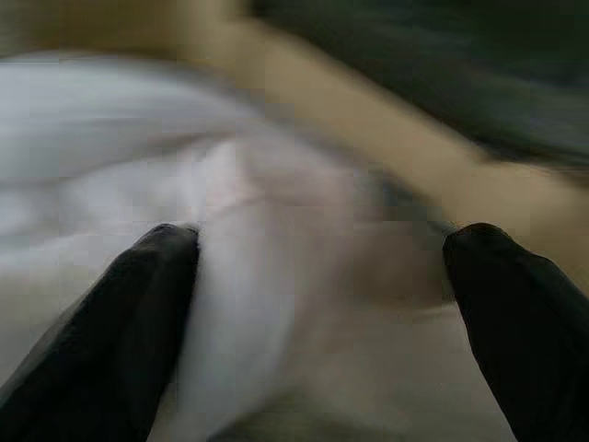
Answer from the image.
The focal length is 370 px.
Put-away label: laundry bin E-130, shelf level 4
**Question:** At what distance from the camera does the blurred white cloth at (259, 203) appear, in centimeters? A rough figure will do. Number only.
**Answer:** 8

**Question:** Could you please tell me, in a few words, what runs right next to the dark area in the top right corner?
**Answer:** A tan band

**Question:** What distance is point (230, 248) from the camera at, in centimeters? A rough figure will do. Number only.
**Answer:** 8

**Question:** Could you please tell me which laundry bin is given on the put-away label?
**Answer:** E-130

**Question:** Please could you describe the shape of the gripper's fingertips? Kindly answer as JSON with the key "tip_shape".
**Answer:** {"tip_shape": "rounded"}

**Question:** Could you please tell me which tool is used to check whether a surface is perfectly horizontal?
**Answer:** A spirit level

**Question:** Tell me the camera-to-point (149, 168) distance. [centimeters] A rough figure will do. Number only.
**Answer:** 11

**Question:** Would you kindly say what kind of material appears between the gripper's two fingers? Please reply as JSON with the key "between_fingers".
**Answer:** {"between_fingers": "pale, blurry cloth"}

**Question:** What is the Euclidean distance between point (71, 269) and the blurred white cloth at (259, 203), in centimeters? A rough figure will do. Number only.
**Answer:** 5

